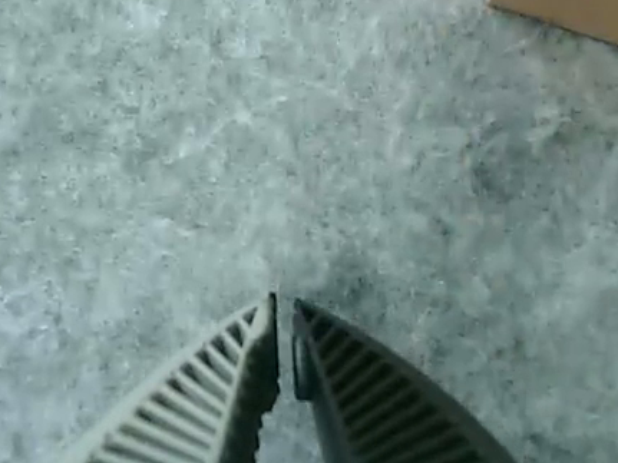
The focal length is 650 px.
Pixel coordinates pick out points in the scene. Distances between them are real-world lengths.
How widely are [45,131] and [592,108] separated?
14.5 centimetres

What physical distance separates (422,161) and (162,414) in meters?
0.098

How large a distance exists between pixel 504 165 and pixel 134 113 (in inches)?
3.84

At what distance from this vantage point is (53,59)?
6.92 inches

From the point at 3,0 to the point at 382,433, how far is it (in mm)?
156

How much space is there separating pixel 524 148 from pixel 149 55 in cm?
10.3

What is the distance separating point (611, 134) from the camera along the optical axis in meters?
0.171

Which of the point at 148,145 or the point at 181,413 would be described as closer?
the point at 181,413

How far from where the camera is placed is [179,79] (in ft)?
0.573

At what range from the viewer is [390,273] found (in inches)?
6.26

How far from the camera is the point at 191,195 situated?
0.164m

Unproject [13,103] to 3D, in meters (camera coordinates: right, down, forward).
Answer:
(-0.075, -0.033, 0.172)

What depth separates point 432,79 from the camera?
0.577 feet

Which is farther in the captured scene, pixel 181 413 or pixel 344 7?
pixel 344 7

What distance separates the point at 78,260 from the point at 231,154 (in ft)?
0.149

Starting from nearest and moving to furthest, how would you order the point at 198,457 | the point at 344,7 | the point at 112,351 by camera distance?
the point at 198,457, the point at 112,351, the point at 344,7

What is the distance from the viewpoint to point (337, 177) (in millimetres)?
167

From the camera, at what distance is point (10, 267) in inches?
6.23

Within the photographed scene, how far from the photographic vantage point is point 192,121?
171 millimetres

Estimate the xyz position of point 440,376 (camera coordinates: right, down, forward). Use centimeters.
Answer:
(3.1, 3.4, 15.1)

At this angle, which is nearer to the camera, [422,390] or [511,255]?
[422,390]

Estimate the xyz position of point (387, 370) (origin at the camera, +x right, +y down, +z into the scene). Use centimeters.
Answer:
(1.4, 2.4, 11.2)

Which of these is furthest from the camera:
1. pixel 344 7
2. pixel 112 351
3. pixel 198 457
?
pixel 344 7
